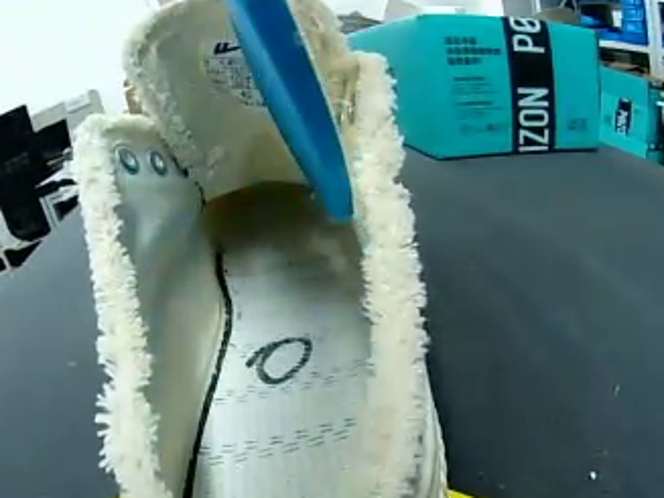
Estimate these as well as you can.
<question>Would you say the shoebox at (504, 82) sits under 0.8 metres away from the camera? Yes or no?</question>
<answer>yes</answer>
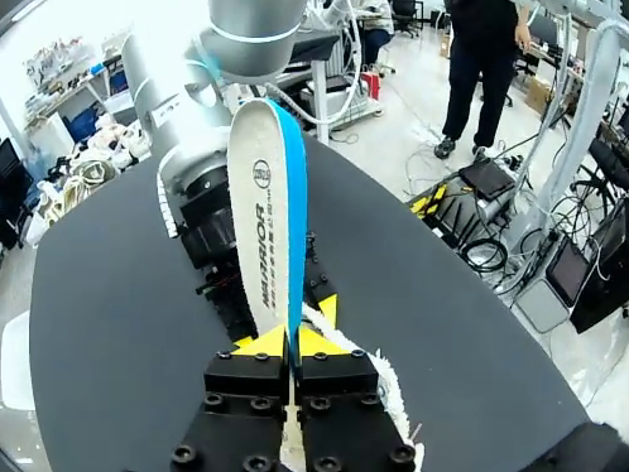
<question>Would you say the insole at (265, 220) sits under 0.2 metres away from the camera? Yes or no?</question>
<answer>yes</answer>
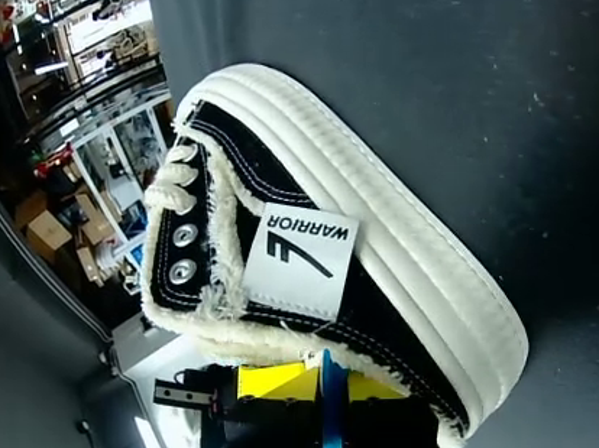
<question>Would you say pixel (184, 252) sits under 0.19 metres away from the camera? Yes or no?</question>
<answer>yes</answer>
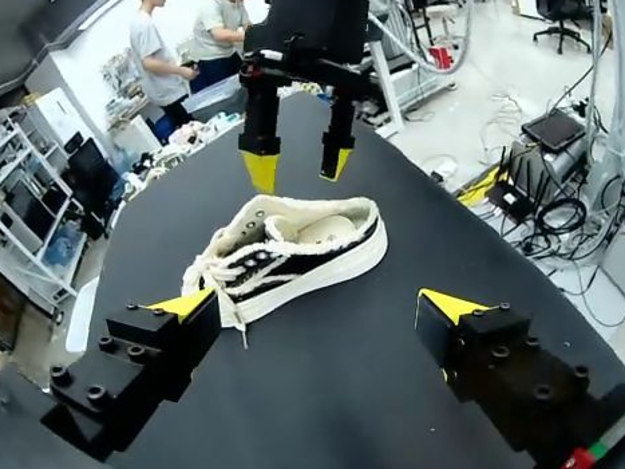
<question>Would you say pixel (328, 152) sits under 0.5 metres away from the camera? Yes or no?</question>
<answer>yes</answer>
